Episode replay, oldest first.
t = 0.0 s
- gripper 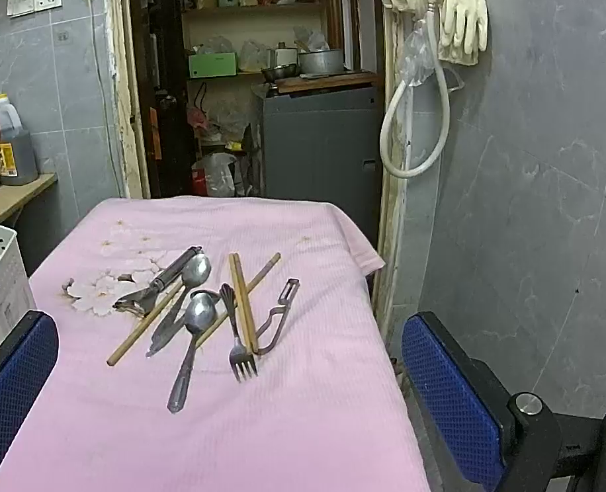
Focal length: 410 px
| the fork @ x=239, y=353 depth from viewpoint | 42.2 cm |
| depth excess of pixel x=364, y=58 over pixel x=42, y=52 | 96.1 cm |
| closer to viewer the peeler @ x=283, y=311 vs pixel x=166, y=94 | the peeler @ x=283, y=311 |
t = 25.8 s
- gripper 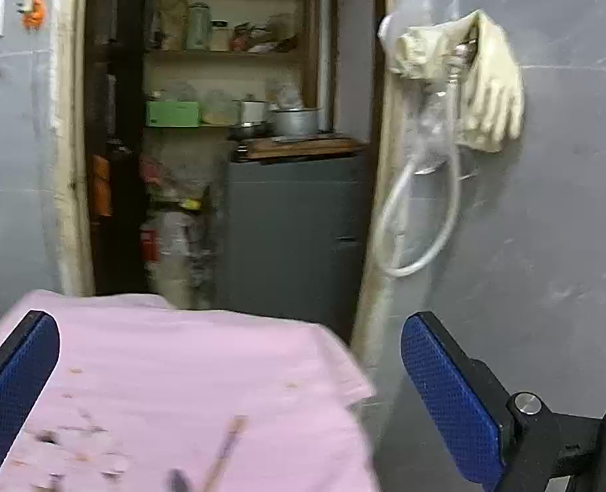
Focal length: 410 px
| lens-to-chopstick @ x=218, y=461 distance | 35.8 cm |
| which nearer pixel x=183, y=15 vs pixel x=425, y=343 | pixel x=425, y=343 |
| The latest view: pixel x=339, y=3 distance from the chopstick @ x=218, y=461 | 182.1 cm |
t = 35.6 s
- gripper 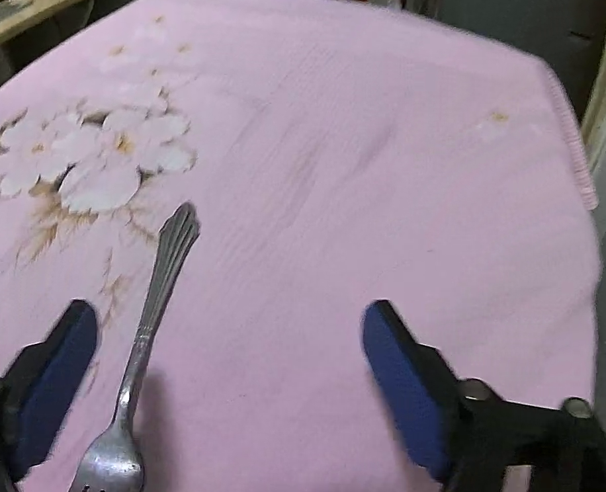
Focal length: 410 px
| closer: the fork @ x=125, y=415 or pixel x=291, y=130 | the fork @ x=125, y=415 |
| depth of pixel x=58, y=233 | 18.3 cm |
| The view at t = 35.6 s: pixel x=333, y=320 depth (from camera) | 15.9 cm |
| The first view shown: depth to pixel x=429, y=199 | 108.9 cm |
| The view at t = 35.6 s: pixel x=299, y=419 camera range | 13.3 cm |
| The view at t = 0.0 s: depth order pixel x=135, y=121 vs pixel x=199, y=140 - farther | pixel x=199, y=140 |
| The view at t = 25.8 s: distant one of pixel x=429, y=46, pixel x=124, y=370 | pixel x=429, y=46 |
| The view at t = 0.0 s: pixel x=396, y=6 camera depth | 78.5 cm |
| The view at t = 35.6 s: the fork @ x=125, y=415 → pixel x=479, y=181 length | 20.5 cm |
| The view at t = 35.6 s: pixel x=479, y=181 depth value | 21.2 cm |
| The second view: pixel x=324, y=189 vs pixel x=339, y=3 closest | pixel x=324, y=189 |
